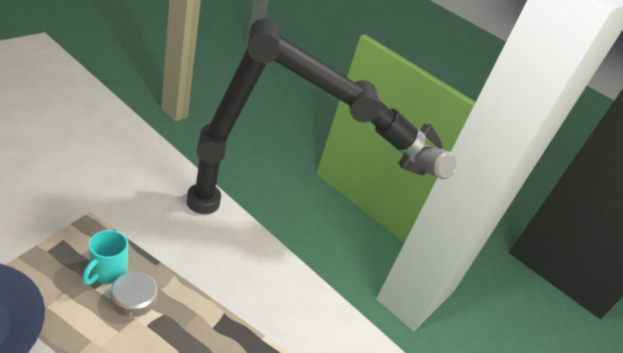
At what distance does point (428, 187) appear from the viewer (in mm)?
2438

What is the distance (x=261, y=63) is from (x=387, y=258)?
1686mm

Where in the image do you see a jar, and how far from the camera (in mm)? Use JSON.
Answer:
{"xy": [436, 162], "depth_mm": 1181}

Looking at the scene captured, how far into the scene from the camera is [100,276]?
105.6 cm

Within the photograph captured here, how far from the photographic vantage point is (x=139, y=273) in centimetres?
106.6

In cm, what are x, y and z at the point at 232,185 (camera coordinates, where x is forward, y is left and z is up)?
(267.9, 38.4, -4.5)

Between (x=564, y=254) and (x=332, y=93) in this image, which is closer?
(x=332, y=93)

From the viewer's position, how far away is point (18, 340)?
36.76 inches

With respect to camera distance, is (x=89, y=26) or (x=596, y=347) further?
(x=89, y=26)

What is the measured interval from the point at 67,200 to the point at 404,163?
740mm

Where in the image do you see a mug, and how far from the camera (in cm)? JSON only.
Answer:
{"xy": [106, 265], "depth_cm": 103.6}

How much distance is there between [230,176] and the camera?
272.4cm

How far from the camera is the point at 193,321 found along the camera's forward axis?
1.054 meters

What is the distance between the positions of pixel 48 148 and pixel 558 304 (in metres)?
2.302

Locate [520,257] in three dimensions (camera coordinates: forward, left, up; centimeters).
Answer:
(274.4, -104.1, -40.4)

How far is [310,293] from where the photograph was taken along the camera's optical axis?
46.15 inches

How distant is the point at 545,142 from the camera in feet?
6.148

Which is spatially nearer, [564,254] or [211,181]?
[211,181]

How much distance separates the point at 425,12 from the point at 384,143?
115.60 inches
